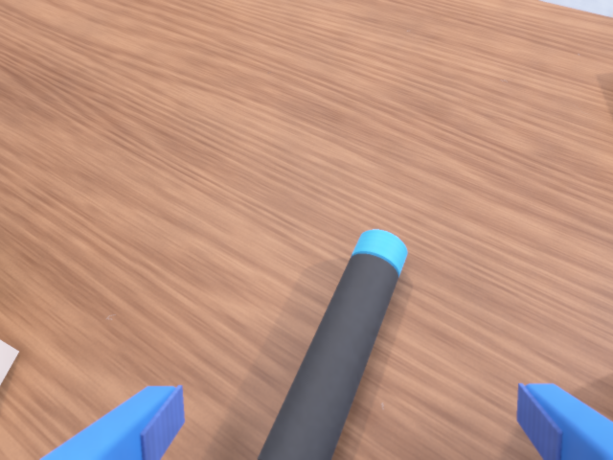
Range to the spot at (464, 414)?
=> 124 mm
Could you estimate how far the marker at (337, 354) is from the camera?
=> 120 mm
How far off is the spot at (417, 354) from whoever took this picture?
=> 136 mm
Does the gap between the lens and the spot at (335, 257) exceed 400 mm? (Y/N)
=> N
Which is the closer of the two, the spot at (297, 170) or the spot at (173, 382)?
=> The spot at (173, 382)
